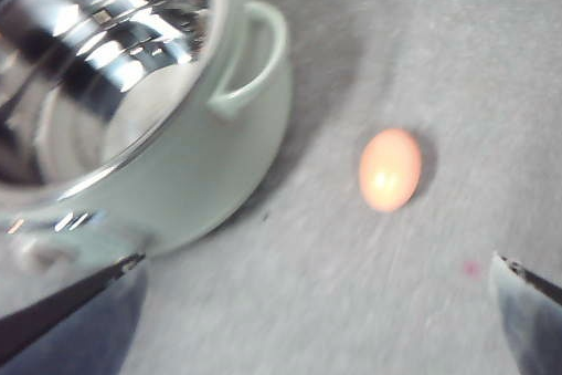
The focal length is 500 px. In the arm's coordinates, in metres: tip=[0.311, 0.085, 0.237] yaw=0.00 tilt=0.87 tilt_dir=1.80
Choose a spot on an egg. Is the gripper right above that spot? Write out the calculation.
Egg: pixel (389, 169)
Spot straight below the gripper: (414, 359)
Error right in the picture ≈ -0.004 m
Error up in the picture ≈ 0.117 m
Picture right, in the arm's axes = (cos(yaw), sin(yaw)) = (cos(0.00), sin(0.00)) = (1.000, 0.000)
Picture up, in the arm's axes = (-sin(yaw), cos(yaw)) = (0.000, 1.000)
Move = error right × picture right + error up × picture up = -0.004 × (1.000, 0.000) + 0.117 × (0.000, 1.000) = (-0.004, 0.117) m
Target = tip + move = (0.311, 0.085) + (-0.004, 0.117) = (0.307, 0.202) m
Distance to move = √((-0.004)² + 0.117²) = 0.117 m
Lined up (within 0.02 m)? 0.117 ≥ 0.02, so no
